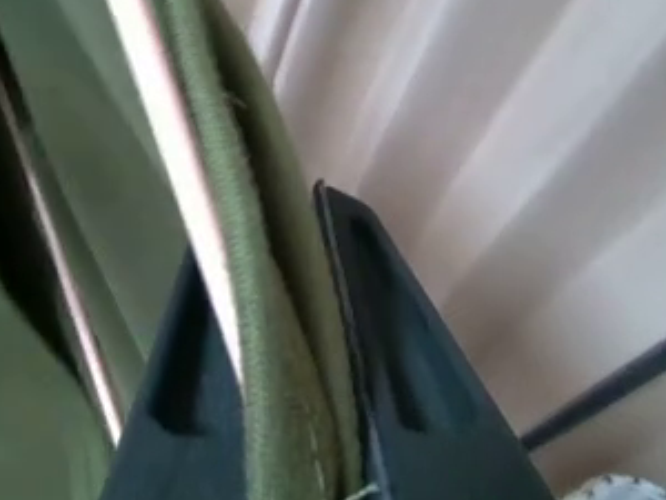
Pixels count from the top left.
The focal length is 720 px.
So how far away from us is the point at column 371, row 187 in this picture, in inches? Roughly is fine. 42in from the camera.
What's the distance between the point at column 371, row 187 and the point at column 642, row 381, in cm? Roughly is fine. Somewhere around 42cm.
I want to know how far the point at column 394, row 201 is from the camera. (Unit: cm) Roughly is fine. 106cm, roughly.
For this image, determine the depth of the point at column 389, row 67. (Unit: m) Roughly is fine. Depth: 0.93m.
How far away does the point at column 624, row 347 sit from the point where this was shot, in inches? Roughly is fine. Estimated at 37in.
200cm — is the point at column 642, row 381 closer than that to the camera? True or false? True
